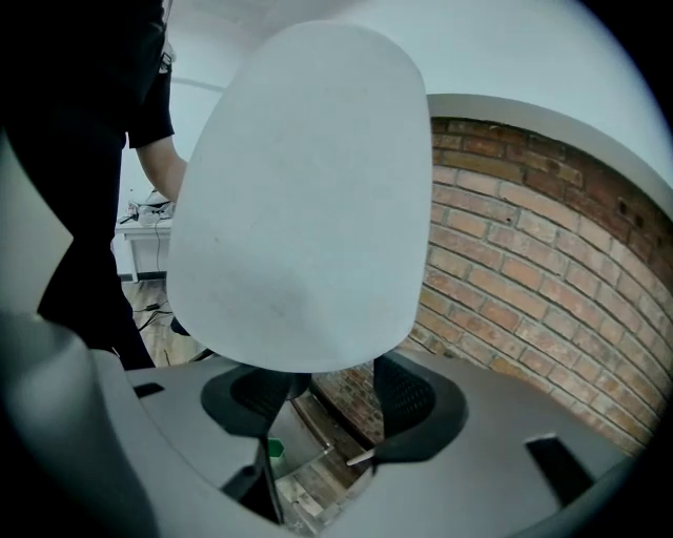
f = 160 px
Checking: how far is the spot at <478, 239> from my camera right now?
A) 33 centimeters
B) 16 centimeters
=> A) 33 centimeters
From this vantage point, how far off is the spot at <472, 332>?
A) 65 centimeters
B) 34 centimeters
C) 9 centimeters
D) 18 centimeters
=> B) 34 centimeters
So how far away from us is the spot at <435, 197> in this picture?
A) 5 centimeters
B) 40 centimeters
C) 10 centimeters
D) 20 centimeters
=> B) 40 centimeters
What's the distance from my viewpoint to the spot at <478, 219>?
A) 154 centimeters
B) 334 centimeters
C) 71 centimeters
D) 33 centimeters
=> D) 33 centimeters
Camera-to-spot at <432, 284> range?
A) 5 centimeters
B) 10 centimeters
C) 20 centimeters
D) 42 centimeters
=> D) 42 centimeters
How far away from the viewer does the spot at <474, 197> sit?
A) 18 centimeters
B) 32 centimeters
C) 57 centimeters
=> B) 32 centimeters
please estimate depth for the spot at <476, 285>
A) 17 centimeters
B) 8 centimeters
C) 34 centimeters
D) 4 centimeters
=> C) 34 centimeters
